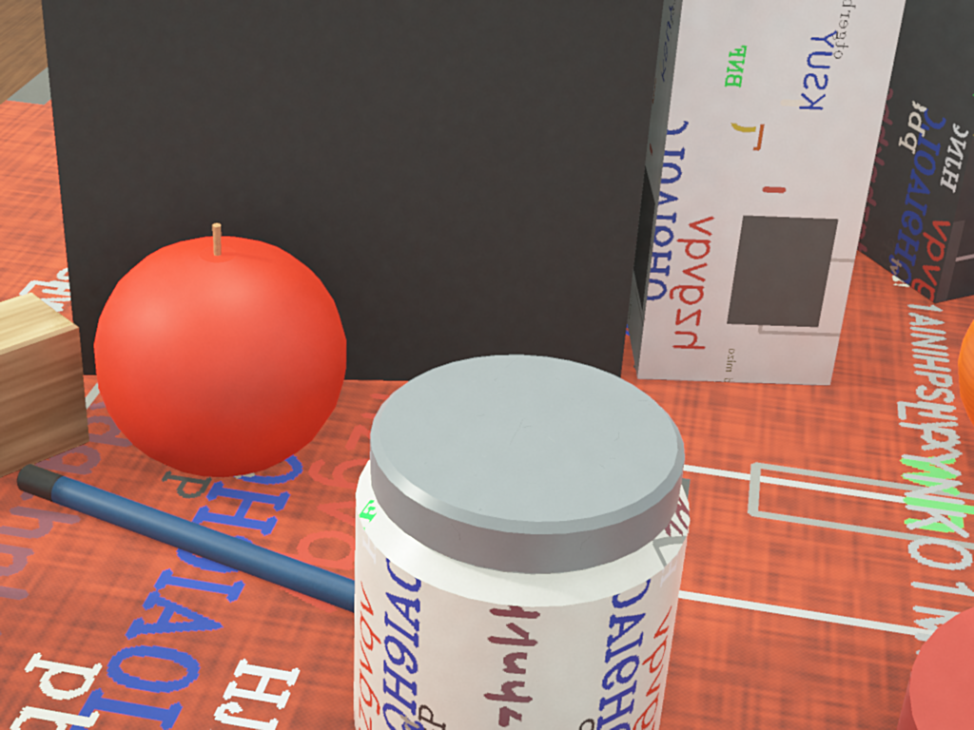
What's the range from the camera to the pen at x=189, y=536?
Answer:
48.1 cm
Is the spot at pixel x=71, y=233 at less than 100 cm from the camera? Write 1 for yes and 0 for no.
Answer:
1
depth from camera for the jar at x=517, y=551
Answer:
35.0 cm
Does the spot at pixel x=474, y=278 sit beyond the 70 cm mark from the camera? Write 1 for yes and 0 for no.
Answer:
0
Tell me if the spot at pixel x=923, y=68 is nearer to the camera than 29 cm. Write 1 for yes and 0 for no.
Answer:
0
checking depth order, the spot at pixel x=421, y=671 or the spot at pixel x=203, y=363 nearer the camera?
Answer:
the spot at pixel x=421, y=671
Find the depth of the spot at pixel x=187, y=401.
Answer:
47.8 cm
